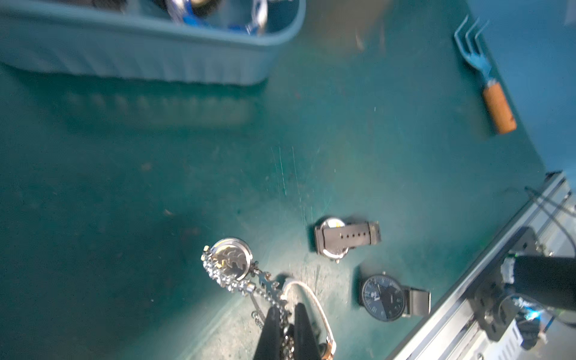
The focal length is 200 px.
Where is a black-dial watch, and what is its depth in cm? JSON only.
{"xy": [391, 301], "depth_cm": 19.2}
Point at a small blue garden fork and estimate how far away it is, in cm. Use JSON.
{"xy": [495, 98], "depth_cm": 34.3}
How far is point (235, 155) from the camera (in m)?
0.189
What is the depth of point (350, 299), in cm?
20.7
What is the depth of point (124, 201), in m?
0.154
